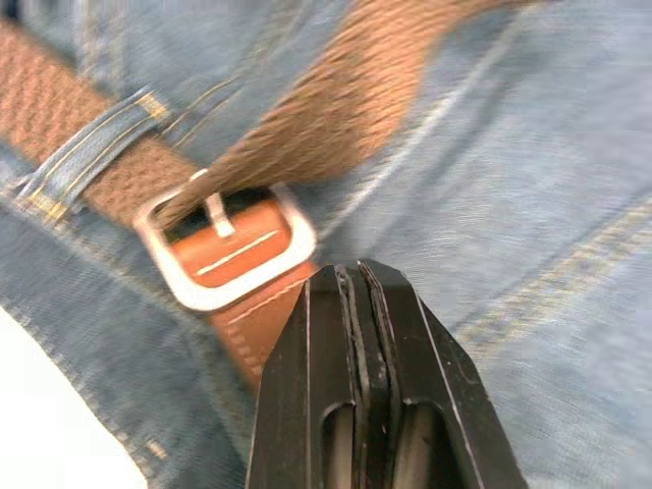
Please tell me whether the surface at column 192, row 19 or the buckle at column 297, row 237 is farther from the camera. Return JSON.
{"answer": "surface at column 192, row 19"}

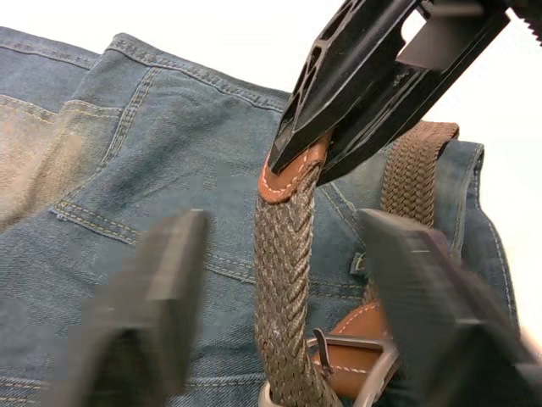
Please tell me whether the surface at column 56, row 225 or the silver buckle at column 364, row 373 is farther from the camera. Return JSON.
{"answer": "surface at column 56, row 225"}

